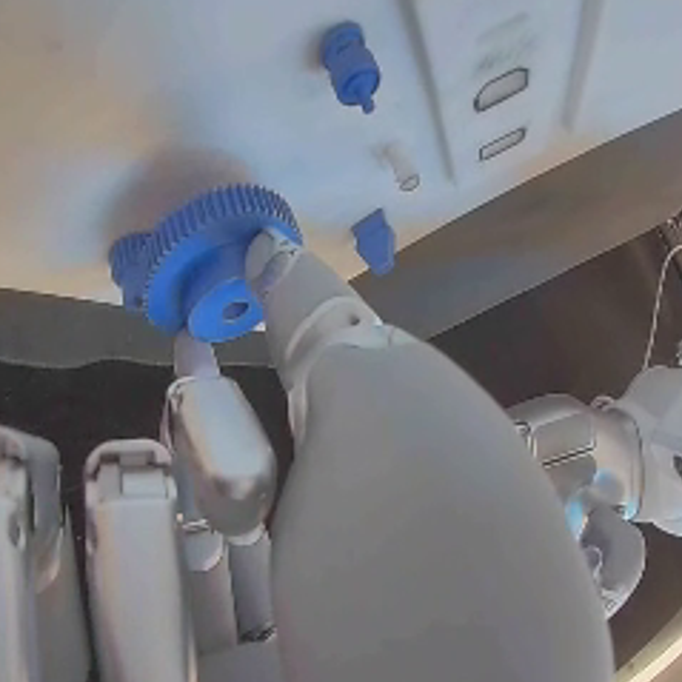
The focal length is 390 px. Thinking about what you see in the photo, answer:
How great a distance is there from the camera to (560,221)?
0.333 m

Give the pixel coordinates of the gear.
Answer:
(212, 266)

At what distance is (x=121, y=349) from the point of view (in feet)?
0.722

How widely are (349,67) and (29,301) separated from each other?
152 mm

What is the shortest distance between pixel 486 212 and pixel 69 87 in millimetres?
252

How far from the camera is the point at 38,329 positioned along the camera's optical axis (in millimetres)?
160

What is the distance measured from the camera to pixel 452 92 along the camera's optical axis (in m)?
0.129

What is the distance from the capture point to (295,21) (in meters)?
0.093

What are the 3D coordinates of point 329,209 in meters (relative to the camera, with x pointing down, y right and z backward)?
(-0.053, -0.005, -0.189)

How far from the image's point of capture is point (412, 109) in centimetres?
14.3

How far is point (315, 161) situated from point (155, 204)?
0.210 ft

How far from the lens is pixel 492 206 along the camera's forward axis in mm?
256

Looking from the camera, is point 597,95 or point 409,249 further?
point 409,249

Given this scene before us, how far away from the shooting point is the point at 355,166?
166mm

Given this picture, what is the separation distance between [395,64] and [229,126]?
0.188 feet

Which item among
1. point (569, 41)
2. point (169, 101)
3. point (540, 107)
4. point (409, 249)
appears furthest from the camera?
point (409, 249)

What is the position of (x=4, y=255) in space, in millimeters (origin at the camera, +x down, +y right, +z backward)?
(-30, -122, -107)

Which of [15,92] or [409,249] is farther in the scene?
[409,249]
